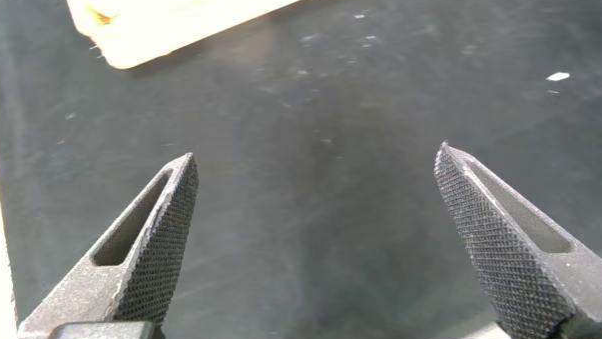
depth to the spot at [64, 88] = 42.9 centimetres
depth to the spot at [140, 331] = 6.0 centimetres
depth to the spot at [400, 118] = 40.0 centimetres
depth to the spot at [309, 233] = 36.1 centimetres
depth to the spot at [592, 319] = 6.4 centimetres
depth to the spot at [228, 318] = 33.8 centimetres
